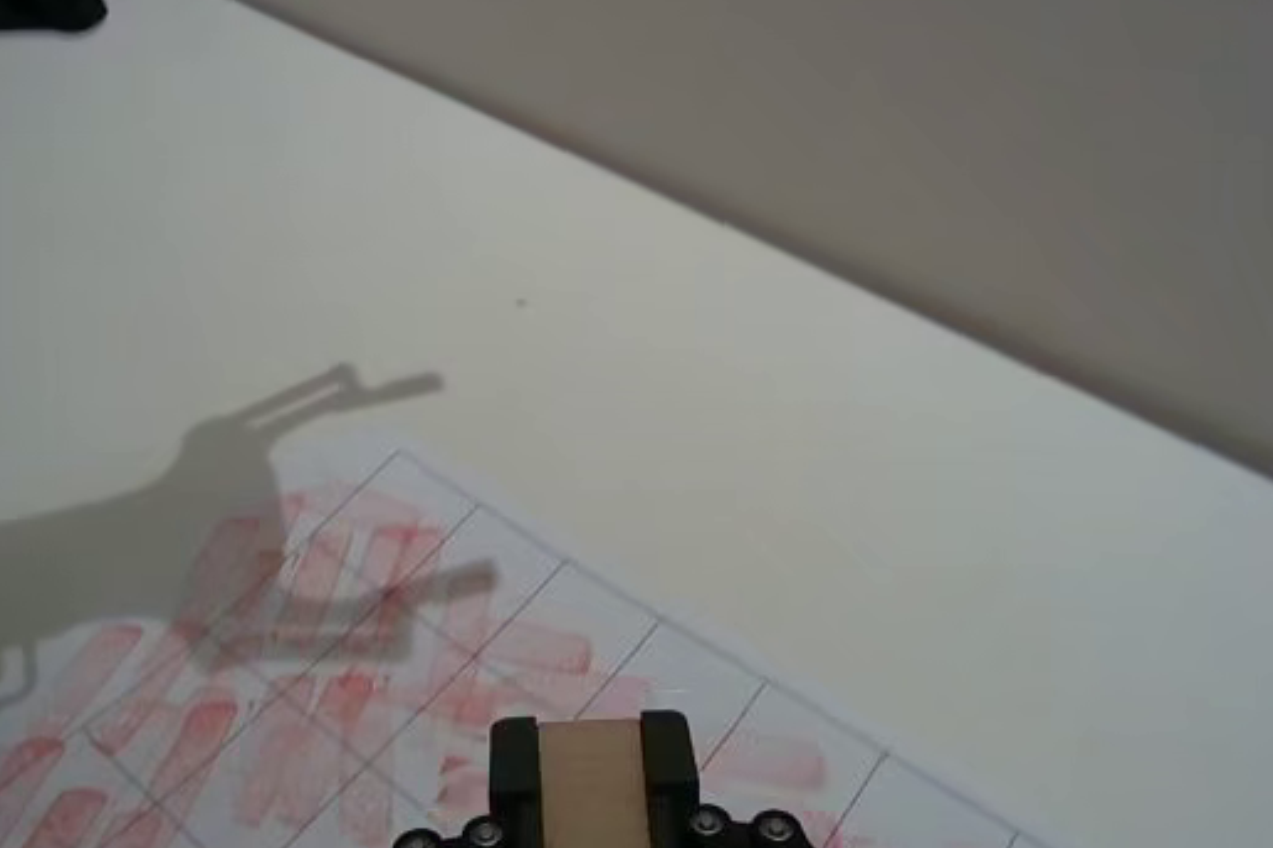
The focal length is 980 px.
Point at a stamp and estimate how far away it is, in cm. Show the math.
Location: (592, 829)
Edges: (542, 834), (648, 829)
Size in the image = √((648 - 542)² + (834 - 829)²) = 106 px
Real size ≈ 1.6 cm
Distance from the camera = focal length · real size / size in the image = 980 · 1.6 / 106 = 14.8 cm
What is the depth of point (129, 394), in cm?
33.3
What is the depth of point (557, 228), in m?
0.373
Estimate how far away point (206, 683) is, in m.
0.256
